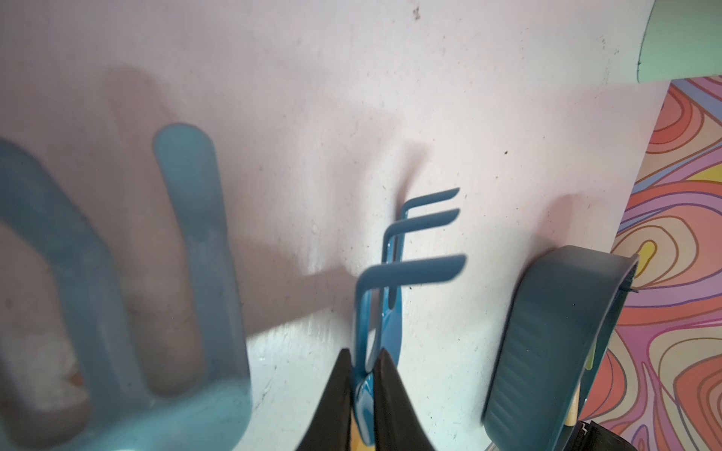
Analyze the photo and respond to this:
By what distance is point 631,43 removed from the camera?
11.03 inches

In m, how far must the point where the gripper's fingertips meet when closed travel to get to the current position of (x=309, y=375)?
0.037

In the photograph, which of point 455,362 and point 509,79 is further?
point 455,362

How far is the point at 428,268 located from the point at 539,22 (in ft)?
0.592

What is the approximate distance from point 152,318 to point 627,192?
0.739 m

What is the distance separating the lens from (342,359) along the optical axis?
0.280 feet

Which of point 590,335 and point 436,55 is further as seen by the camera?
point 590,335

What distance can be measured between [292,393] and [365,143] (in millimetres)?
108

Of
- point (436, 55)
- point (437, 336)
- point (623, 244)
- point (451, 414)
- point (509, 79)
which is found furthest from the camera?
point (623, 244)

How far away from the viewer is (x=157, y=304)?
74 millimetres

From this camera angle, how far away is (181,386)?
8.4 centimetres

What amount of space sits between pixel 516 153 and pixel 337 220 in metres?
0.151

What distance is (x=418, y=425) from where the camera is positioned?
61 millimetres

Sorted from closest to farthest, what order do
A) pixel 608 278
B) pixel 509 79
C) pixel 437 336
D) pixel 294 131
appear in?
pixel 294 131 < pixel 509 79 < pixel 437 336 < pixel 608 278

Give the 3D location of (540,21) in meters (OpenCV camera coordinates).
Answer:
(0.111, -0.117, 0.158)

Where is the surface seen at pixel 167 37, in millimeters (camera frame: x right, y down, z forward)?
(-46, -41, 60)

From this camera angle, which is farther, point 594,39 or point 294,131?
point 594,39

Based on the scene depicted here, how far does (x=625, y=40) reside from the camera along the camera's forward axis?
26.5 cm

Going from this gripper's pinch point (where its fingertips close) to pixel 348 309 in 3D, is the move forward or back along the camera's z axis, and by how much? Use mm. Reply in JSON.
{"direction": "forward", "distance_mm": 25}

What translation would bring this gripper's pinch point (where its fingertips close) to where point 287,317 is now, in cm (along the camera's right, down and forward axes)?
(-3.0, -1.4, 0.7)

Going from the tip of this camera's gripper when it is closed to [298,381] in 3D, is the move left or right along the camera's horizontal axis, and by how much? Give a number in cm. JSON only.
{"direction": "left", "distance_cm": 2.9}

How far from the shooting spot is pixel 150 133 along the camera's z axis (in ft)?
0.206

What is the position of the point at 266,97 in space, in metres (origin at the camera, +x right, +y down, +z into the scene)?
(-0.029, -0.035, 0.076)

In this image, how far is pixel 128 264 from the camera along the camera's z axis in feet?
0.221

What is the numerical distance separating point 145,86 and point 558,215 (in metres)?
0.344

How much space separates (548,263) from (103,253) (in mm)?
307

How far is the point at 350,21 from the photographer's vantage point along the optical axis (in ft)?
0.279
